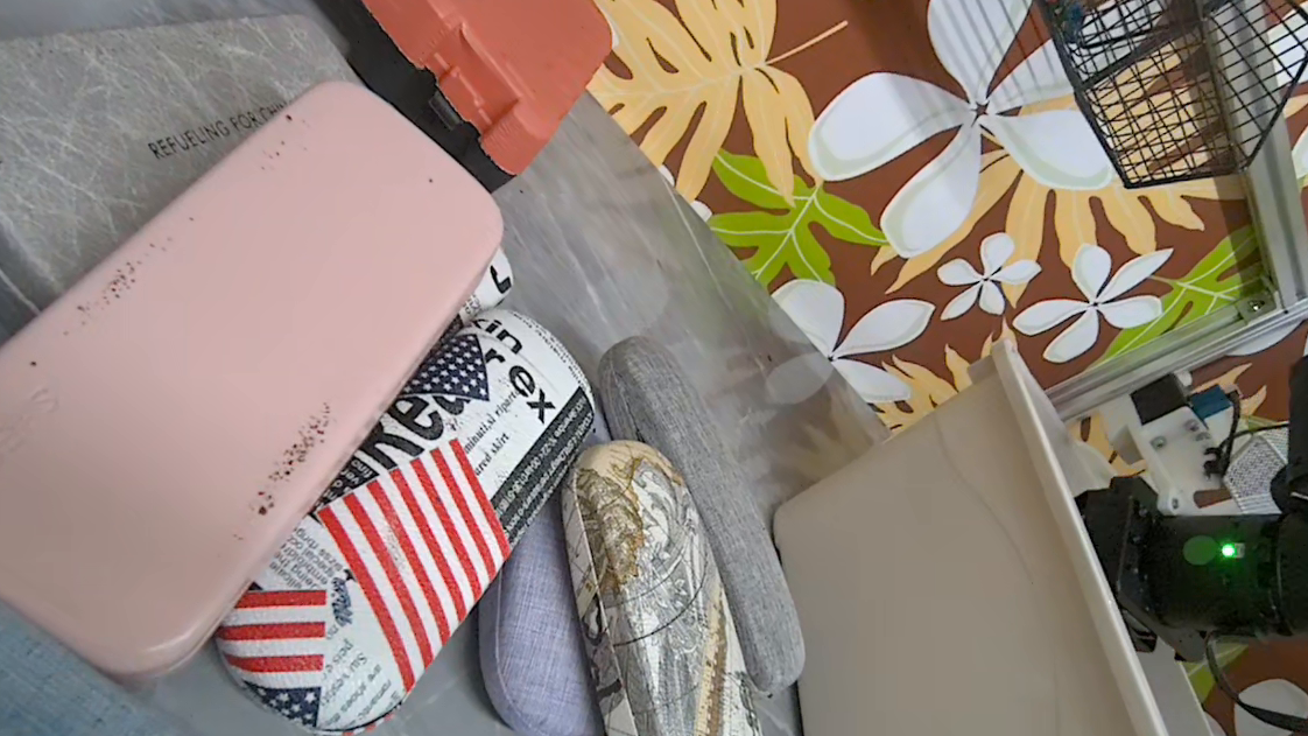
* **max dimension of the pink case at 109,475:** 16 centimeters.
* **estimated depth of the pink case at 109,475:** 17 centimeters.
